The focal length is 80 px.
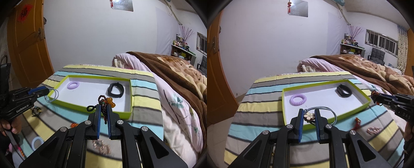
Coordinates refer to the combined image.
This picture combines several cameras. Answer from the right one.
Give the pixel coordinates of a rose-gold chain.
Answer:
[374,130]

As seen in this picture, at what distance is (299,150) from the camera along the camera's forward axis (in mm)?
134

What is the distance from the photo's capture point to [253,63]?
35.11 inches

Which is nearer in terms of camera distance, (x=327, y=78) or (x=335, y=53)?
(x=327, y=78)

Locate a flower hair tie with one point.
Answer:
(309, 116)

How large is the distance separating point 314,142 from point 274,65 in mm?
1255

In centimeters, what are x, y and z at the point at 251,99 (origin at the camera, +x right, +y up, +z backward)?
(-23.0, -3.6, -25.5)

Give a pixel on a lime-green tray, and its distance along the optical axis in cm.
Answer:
[364,95], 24.8 cm

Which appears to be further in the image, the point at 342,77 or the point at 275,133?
the point at 342,77

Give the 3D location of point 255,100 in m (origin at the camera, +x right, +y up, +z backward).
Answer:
(-0.207, -0.040, -0.250)

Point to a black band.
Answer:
(344, 90)

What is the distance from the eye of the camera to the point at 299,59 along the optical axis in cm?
139.3

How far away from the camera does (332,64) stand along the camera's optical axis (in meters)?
0.656

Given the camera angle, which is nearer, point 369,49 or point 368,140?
point 368,140

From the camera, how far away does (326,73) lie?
0.443 metres

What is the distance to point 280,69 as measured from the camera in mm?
1245

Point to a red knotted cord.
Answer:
[357, 122]

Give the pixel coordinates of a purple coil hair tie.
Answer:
[298,100]

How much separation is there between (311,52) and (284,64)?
0.625 metres

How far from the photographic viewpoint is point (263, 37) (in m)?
0.797

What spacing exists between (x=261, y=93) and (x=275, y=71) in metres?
1.040

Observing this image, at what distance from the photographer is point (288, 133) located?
0.071m

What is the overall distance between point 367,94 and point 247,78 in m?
1.364
